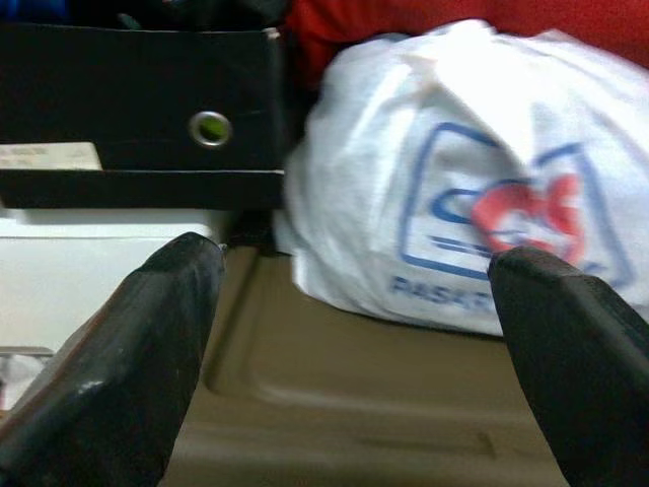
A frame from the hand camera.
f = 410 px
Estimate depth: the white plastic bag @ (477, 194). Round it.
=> Roughly 10 inches
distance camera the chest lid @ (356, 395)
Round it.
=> Roughly 10 inches
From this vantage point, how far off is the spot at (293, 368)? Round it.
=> Roughly 10 inches
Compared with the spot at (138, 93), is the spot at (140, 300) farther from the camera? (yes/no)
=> No
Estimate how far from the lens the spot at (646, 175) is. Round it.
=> Roughly 11 inches
